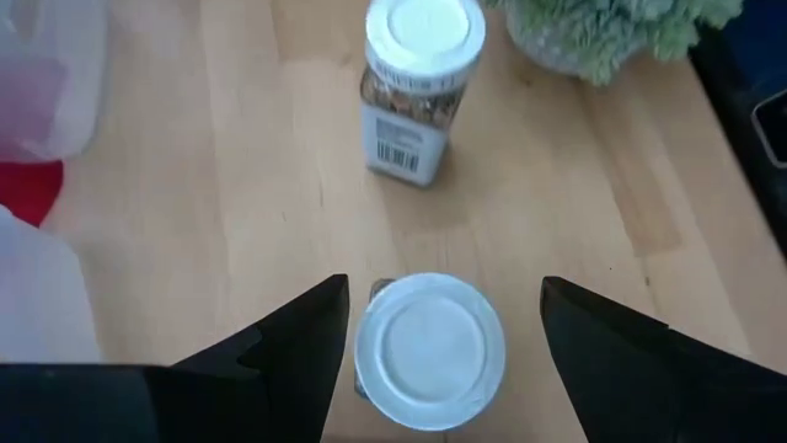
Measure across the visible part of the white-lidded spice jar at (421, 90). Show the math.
Physical size ~ 4.3 cm
Opposite edges: (360, 85), (462, 94)
Apparent size = sqrt((462 - 360)**2 + (94 - 85)**2) = 102 px
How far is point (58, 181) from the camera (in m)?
0.233
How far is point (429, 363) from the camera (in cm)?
11.5
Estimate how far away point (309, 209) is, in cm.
23.9
